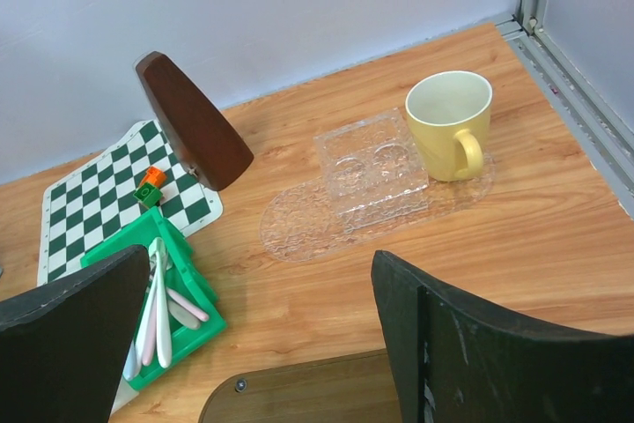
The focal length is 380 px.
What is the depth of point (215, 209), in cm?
56.2
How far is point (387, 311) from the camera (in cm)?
12.6
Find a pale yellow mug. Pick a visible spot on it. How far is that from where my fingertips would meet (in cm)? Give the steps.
Where the fingertips would meet: pixel (258, 255), depth ≈ 14.9 cm
Pale yellow mug: pixel (449, 99), depth ≈ 41.2 cm
Forward = object depth - fingertip depth = 41.2 - 14.9 = 26.3 cm
Right of the fingertips ≈ 19.9 cm
Down from the fingertips ≈ -13.9 cm
Distance = √(forward² + right² + down²) = √(26.3² + 19.9² + (-13.9)²) = 35.8 cm
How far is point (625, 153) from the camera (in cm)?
41.8
